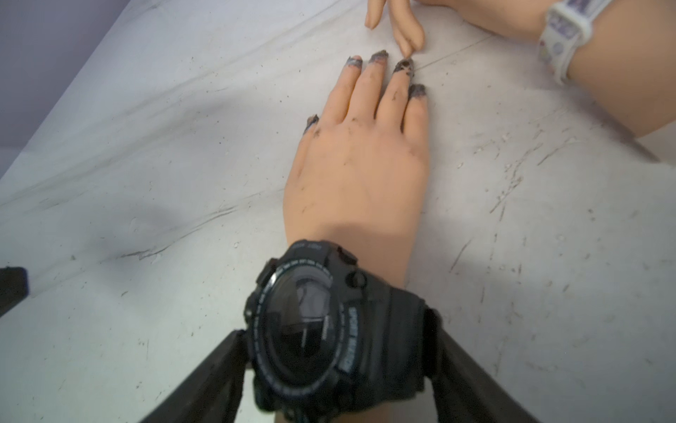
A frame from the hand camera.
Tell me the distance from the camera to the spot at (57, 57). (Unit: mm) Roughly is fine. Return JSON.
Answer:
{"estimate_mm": 425}
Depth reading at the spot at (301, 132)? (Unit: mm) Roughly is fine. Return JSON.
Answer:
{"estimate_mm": 189}
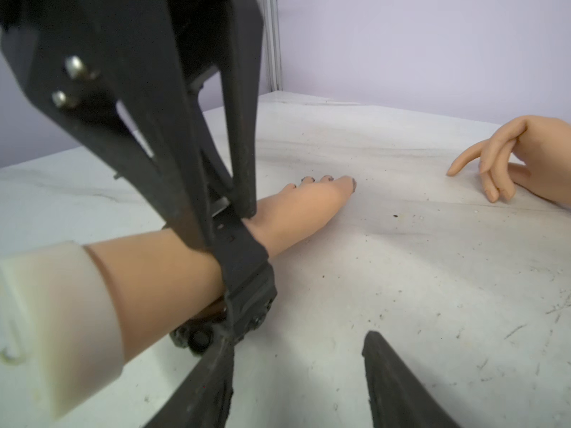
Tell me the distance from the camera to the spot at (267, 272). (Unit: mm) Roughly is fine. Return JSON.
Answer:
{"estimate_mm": 118}
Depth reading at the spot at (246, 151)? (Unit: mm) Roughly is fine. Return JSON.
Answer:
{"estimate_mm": 100}
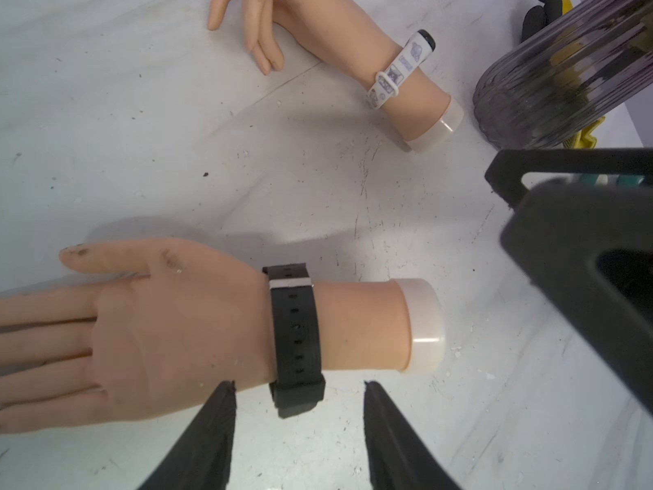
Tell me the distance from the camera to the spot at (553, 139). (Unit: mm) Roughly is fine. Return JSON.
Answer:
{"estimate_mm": 294}
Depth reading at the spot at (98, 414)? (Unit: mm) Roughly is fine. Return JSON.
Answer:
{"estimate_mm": 125}
